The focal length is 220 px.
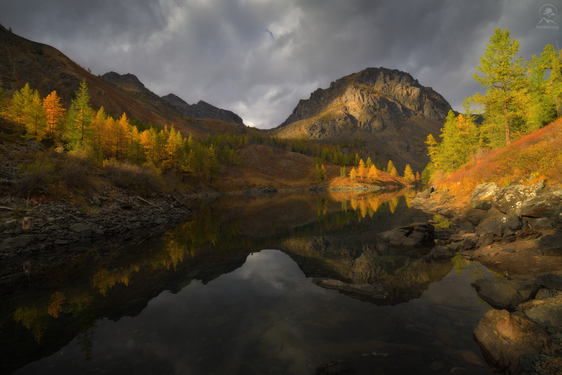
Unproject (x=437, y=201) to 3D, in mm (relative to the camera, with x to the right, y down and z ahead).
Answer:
(26494, 2359, 36562)

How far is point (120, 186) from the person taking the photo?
1241 inches

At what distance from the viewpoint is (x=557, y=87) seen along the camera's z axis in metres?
25.6

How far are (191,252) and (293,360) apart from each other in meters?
13.4

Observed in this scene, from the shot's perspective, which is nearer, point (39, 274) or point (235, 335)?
point (235, 335)

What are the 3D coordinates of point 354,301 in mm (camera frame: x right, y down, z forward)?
(3207, 4922, 9352)

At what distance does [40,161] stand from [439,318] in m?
36.4

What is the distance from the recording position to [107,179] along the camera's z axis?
30.8m

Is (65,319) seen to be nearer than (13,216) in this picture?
Yes

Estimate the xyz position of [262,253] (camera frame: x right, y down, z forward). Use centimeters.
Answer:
(-146, 528, 1717)

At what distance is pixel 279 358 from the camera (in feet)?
20.7

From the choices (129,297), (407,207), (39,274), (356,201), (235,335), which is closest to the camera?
(235,335)

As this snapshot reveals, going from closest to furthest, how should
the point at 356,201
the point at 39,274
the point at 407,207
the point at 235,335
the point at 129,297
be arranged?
the point at 235,335 → the point at 129,297 → the point at 39,274 → the point at 407,207 → the point at 356,201

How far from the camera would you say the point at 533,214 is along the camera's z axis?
13820 mm

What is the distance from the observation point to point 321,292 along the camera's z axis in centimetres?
1032

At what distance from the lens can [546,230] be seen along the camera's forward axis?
12945 mm

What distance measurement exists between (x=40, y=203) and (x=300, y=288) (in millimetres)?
25113

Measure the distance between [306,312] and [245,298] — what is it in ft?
10.1

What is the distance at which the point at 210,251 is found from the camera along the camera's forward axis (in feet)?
58.0

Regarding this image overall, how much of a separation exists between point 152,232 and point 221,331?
2039 centimetres

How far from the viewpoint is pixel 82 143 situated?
125ft

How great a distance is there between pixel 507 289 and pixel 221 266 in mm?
14375

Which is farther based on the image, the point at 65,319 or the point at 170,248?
the point at 170,248
